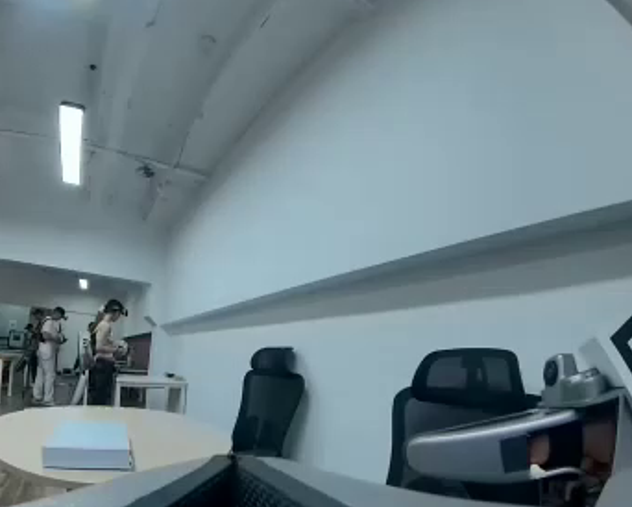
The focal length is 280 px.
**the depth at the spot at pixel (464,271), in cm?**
106.2

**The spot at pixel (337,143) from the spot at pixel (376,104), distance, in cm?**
28.0

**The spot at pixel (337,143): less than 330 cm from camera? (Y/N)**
Y.

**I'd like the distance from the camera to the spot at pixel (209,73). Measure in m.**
2.161

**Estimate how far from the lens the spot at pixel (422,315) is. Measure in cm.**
112.7

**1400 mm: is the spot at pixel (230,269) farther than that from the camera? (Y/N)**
Y.

